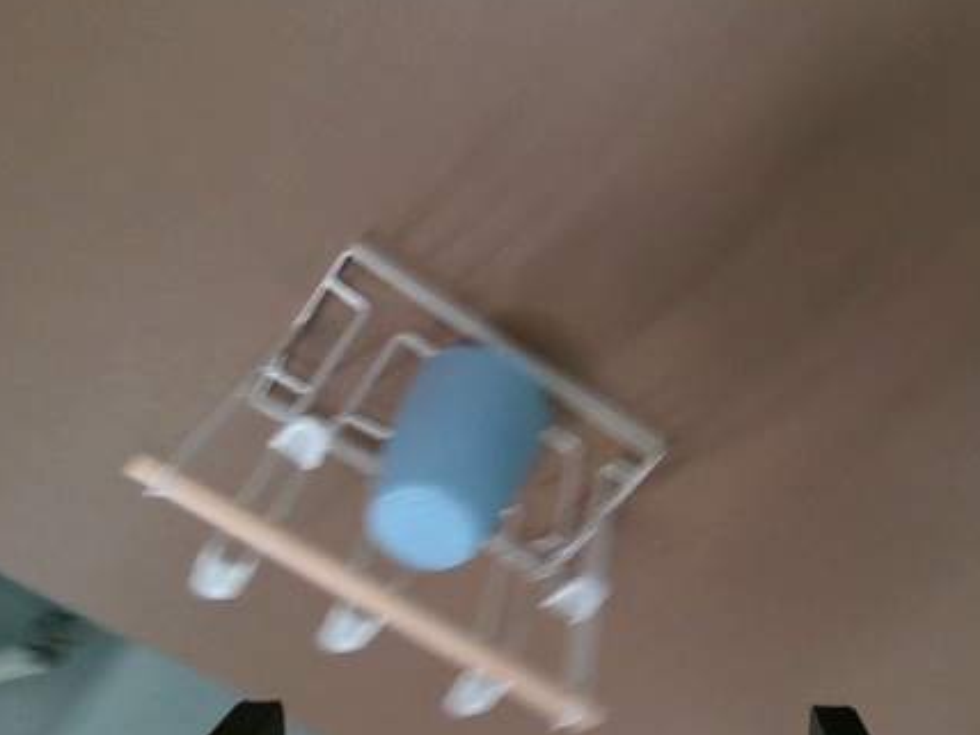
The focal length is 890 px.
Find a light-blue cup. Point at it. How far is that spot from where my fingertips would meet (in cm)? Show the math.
Where the fingertips would meet: pixel (551, 720), depth ≈ 16.4 cm
Light-blue cup: pixel (470, 427), depth ≈ 44.9 cm
Forward = object depth - fingertip depth = 44.9 - 16.4 = 28.5 cm
Right of the fingertips ≈ -5.9 cm
Down from the fingertips ≈ -4.1 cm
Total distance = √(forward² + right² + down²) = √(28.5² + (-5.9)² + (-4.1)²) = 29.4 cm
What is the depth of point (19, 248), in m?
0.528
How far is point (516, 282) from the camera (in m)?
0.515
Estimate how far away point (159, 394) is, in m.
0.572
